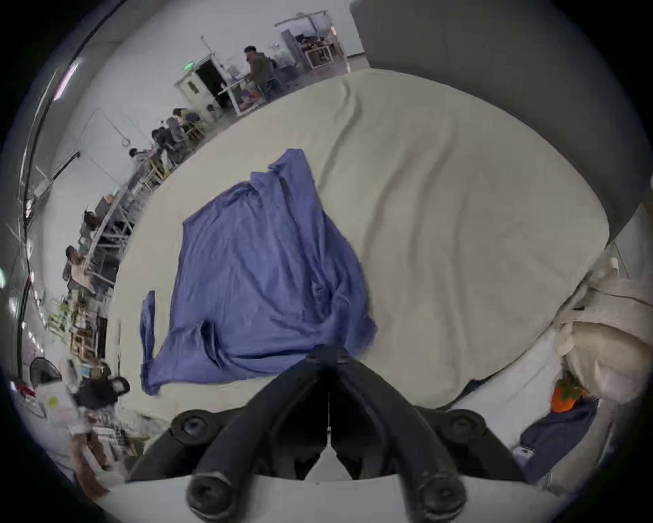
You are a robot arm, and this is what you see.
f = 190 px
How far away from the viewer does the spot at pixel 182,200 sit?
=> around 60.6 centimeters
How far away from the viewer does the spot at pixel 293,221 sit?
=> around 30.0 centimeters
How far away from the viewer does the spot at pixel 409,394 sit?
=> around 16.7 centimeters
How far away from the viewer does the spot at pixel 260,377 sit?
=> around 22.3 centimeters
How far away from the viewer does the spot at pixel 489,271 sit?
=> around 19.1 centimeters
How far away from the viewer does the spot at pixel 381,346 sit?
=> around 20.0 centimeters
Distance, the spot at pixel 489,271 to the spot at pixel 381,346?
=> around 17.0 centimeters
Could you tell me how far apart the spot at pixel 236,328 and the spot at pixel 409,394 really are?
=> around 24.9 centimeters
